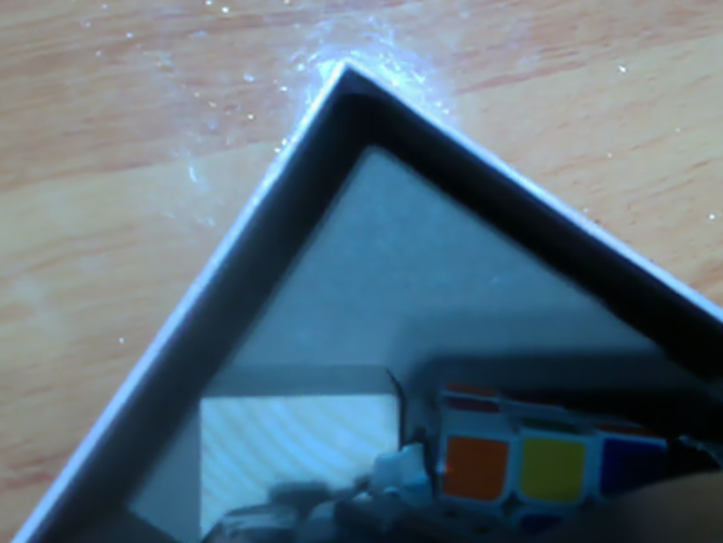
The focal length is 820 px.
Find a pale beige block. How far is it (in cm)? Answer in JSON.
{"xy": [297, 454], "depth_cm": 20.6}
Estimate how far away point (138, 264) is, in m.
0.257
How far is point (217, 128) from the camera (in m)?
0.256
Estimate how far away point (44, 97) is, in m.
0.254
